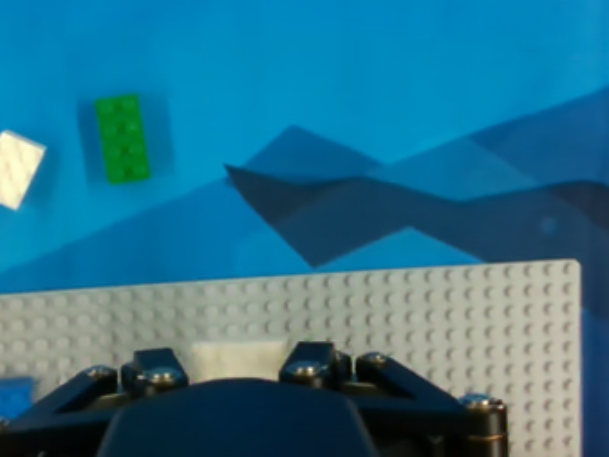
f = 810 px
Q1. A curtain drawn across the picture starting from the left side would cover which first, the green brick located at x=120, y=116 or the blue block located at x=8, y=391?
A1. the blue block

Q2. A mislabeled point sits on the blue block located at x=8, y=391 although it was supposed to mark the green brick located at x=120, y=116. Is the mistake an offset to the left or right?
A2. left

